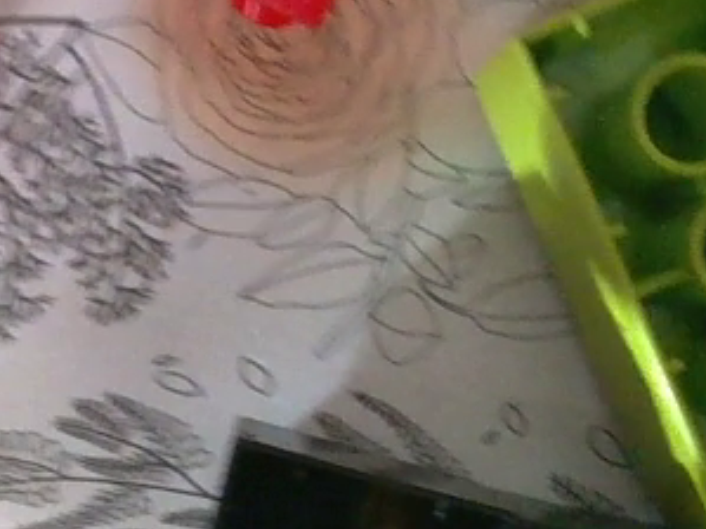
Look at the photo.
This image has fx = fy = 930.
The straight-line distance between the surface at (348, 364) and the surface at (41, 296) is 1.6in.
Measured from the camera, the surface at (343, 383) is 4.8in away.
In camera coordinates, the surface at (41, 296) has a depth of 4.7in.
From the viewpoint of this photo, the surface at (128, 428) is 4.7in away.
